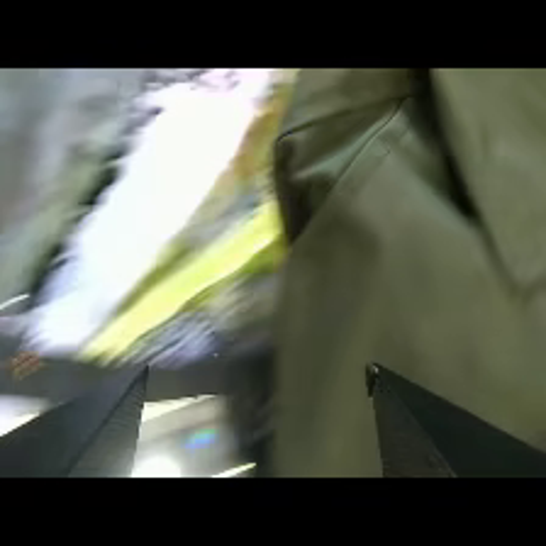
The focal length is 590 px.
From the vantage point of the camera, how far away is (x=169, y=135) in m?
0.26

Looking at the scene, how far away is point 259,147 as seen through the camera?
0.27 metres

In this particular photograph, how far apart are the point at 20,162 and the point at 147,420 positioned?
0.13 metres

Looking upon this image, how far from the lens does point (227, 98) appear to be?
264mm

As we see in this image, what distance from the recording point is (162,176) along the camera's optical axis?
26.3cm

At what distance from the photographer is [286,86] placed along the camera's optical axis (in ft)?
0.89

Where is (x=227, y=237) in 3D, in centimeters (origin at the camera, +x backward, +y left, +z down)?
(-27.4, 1.2, -2.1)

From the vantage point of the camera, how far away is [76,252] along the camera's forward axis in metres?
0.26

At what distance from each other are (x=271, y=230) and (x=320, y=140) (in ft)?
0.16

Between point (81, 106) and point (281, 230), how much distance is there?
106 mm

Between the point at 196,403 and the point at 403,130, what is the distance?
0.17 metres

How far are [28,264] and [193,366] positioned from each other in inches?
3.46

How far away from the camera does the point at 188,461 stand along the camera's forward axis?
28.6cm

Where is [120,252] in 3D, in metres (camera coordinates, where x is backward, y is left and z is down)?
(-0.263, 0.060, -0.014)

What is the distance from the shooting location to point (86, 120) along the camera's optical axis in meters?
0.25

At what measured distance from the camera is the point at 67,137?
249mm

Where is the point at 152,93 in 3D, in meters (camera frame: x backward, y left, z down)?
(-0.255, 0.044, -0.082)

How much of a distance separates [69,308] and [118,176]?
0.205 ft
